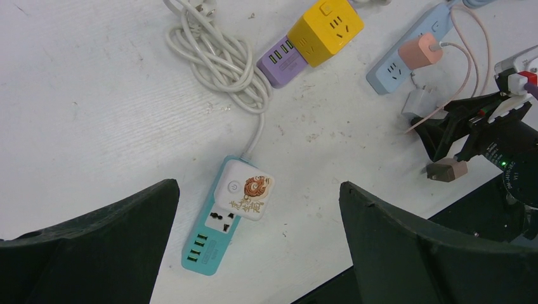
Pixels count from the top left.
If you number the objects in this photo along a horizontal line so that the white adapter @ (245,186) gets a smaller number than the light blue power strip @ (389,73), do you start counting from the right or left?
left
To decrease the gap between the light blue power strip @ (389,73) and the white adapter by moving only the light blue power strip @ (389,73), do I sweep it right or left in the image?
left
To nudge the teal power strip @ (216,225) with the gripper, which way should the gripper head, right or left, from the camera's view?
left
